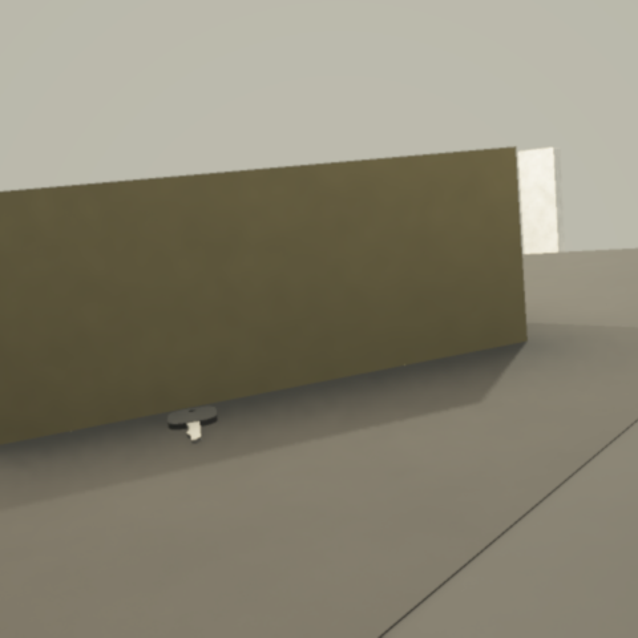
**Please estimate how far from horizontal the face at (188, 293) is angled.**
90°

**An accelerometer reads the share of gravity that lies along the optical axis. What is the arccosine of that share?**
80°

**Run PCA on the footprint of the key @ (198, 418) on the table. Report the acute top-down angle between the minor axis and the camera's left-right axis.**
10°

